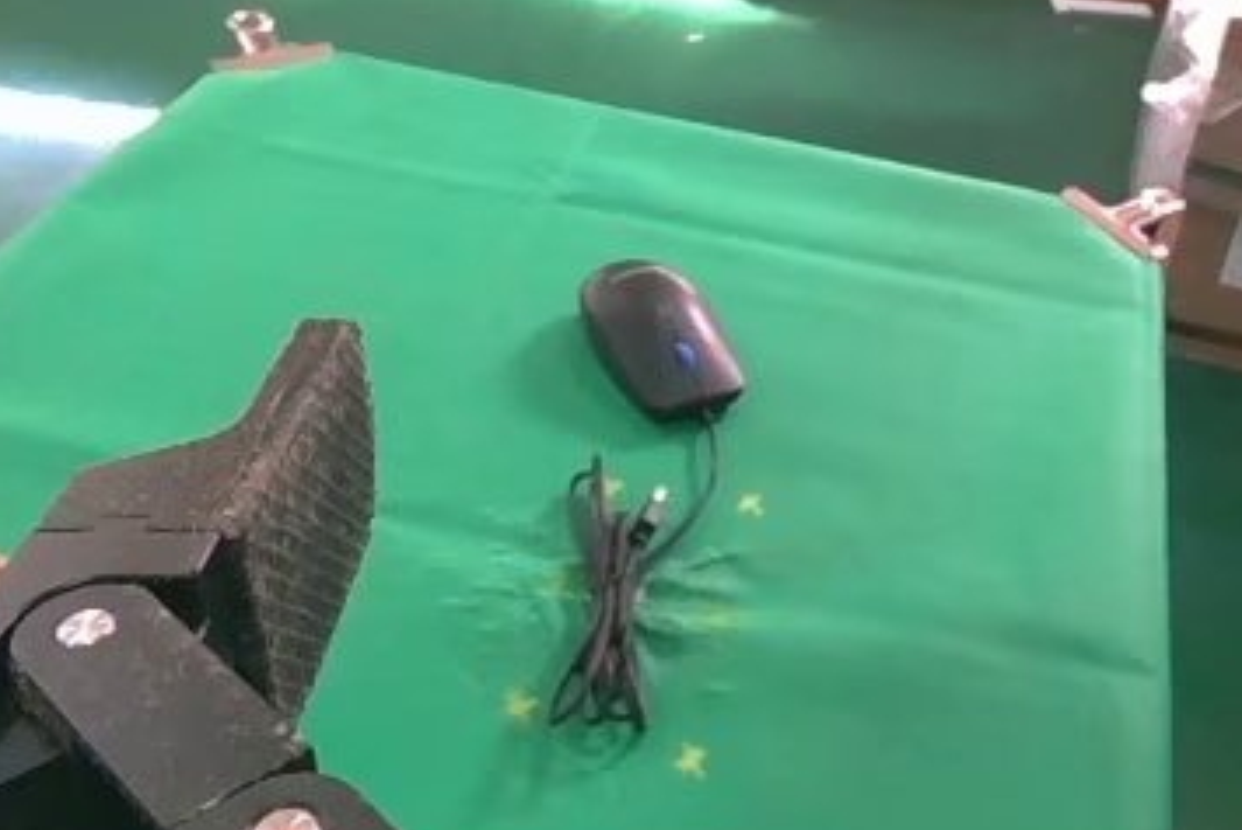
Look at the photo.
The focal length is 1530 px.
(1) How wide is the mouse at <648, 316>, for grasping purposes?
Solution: 2.2 in
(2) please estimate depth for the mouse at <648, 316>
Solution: 28.9 in
